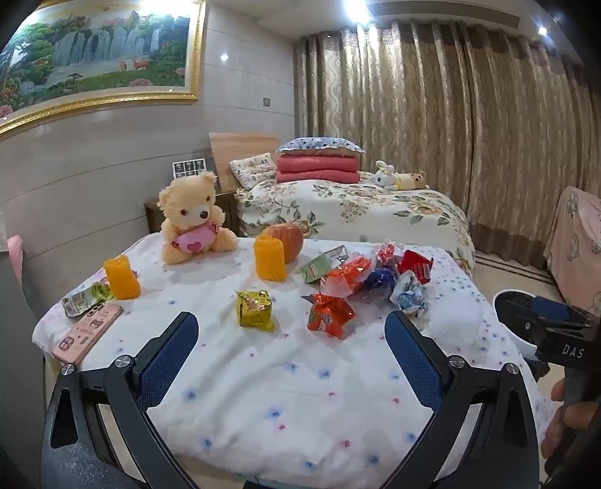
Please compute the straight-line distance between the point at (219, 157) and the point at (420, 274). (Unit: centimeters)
161 centimeters
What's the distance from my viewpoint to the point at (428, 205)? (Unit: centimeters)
97 centimeters
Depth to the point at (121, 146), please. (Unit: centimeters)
111 centimeters
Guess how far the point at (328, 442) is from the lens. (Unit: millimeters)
149 millimeters
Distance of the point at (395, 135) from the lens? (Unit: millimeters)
1810 millimeters
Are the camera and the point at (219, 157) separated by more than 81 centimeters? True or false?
True
